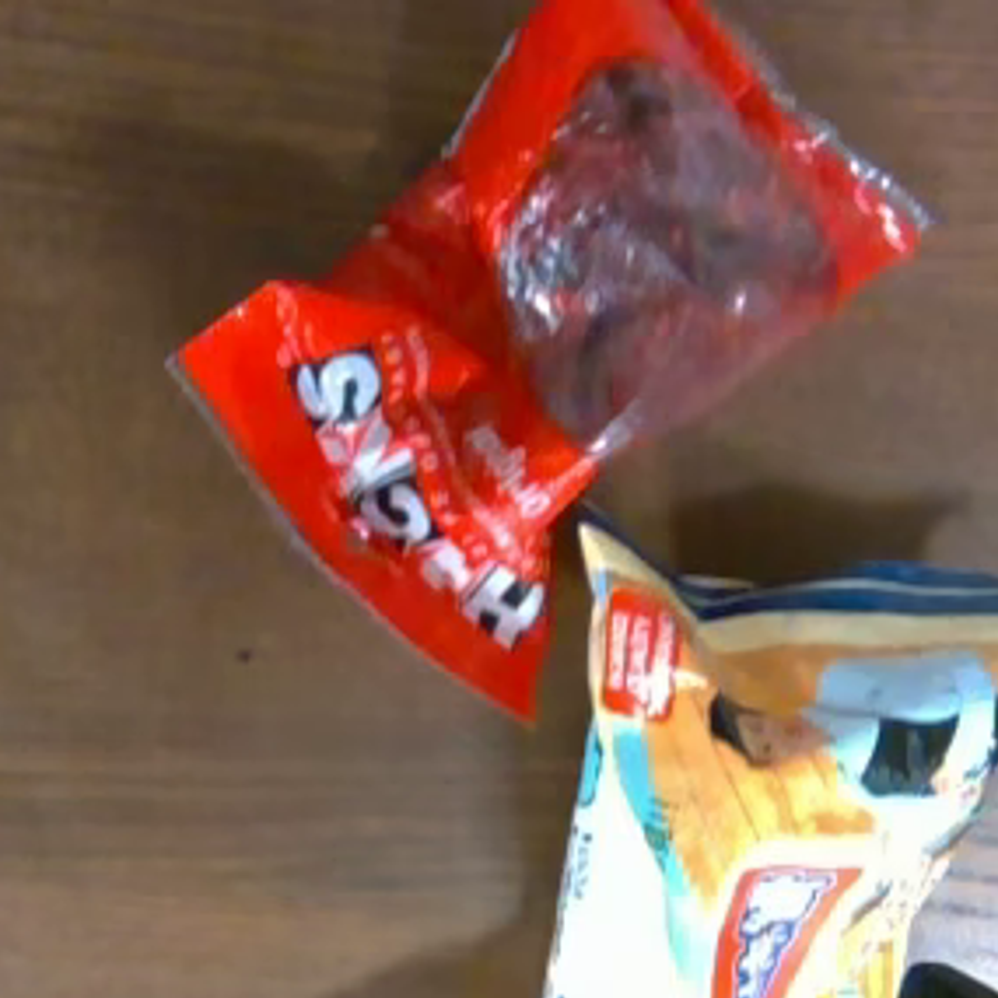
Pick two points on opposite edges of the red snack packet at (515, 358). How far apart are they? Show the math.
Physical size: about 14.0 cm
Endpoints: (327, 562), (772, 81)
Apparent size = sqrt((772 - 327)^2 + (562 - 81)^2) = 655 px
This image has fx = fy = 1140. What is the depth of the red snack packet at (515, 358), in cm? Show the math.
Depth = focal length * physical size / apparent size = 1140 * 14.0 / 655 = 24.4 cm
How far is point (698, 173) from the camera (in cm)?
23.9
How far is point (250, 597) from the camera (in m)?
0.29
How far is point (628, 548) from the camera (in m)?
0.26
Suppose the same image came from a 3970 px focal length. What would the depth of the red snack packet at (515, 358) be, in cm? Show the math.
Depth = focal length * physical size / apparent size = 3970 * 14.0 / 655 = 84.9 cm
